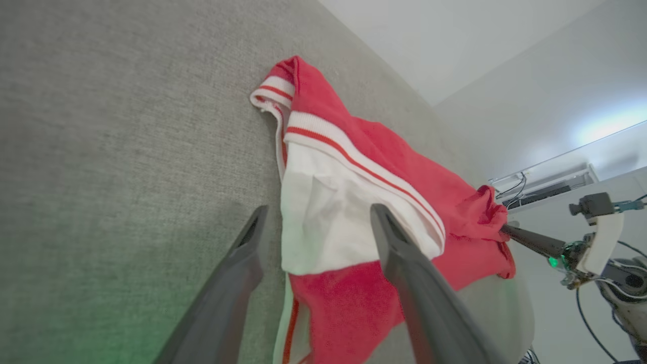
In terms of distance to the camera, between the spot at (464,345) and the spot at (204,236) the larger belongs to the spot at (204,236).
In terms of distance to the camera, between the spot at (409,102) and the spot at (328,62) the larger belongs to the spot at (409,102).
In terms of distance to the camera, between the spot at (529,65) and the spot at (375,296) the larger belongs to the spot at (529,65).
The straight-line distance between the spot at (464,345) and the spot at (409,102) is 0.329 metres.
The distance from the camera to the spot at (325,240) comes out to 0.121 metres.
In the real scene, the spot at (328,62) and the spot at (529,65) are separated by 0.780 metres, point to point.
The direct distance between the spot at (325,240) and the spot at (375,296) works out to 0.047 metres.
